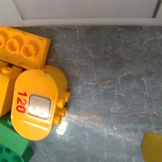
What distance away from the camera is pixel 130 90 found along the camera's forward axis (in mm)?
149

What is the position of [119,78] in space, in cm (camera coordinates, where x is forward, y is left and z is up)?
(14.8, -3.4, 0.2)

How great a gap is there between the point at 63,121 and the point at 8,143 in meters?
0.056

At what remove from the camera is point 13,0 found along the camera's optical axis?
10.2 cm

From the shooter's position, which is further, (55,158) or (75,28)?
(55,158)

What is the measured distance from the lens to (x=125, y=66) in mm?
145

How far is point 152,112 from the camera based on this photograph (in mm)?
150

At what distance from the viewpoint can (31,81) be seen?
0.129 metres

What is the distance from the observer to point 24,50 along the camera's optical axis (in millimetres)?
146

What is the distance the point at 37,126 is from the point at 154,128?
0.105 metres

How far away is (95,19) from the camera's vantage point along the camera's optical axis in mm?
108

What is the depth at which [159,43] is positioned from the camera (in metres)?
0.137

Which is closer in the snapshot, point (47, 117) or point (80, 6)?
point (80, 6)

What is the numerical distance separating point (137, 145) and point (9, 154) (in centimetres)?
12.6

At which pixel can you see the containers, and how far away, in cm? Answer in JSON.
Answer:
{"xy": [85, 5], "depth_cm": 10.1}

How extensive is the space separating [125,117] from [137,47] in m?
0.064

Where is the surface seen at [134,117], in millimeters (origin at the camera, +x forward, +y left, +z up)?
(154, -49, -34)

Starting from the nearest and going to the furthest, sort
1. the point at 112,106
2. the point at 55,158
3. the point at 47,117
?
the point at 47,117
the point at 112,106
the point at 55,158
